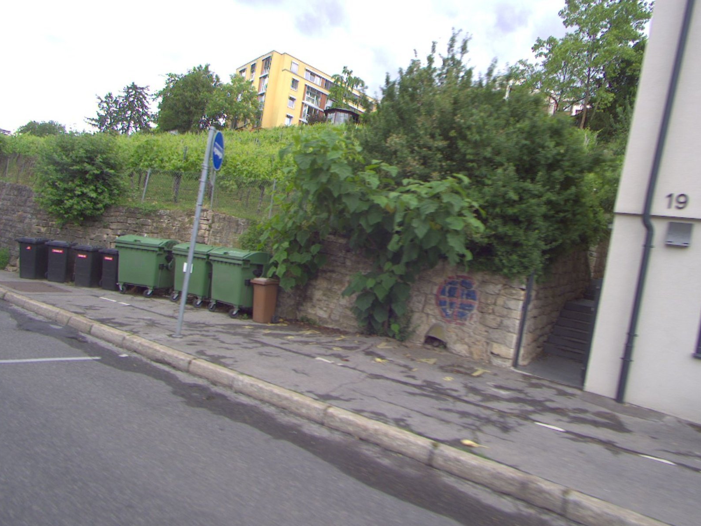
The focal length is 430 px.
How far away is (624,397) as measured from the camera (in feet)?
19.6

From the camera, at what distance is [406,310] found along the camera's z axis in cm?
838

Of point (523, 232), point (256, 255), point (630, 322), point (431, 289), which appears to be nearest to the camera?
point (630, 322)

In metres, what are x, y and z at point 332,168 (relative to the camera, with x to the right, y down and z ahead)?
(-0.28, -1.44, 6.95)

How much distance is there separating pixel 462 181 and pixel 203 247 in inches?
335

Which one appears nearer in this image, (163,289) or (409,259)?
(409,259)

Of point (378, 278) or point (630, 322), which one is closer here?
point (630, 322)

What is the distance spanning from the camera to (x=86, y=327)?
732 cm

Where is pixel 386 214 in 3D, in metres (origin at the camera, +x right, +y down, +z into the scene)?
(0.63, -0.81, 7.50)

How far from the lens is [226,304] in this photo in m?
9.57

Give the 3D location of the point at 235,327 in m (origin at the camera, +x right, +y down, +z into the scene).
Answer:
(-2.28, 1.24, 8.66)

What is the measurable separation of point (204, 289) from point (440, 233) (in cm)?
615

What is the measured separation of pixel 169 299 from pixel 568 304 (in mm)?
10137

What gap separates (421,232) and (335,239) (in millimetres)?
3909

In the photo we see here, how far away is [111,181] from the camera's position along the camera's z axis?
1265 cm

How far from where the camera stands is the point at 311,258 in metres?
9.28

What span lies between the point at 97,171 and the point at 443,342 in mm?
10480

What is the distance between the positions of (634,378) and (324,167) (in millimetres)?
5490

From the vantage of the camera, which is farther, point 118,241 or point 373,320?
point 118,241

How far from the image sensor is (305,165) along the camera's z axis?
685cm

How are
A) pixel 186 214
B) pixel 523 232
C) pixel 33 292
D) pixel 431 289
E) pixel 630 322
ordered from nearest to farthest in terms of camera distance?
pixel 630 322
pixel 523 232
pixel 431 289
pixel 33 292
pixel 186 214

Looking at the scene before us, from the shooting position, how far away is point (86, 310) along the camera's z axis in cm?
852

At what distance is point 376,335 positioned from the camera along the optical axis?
859cm
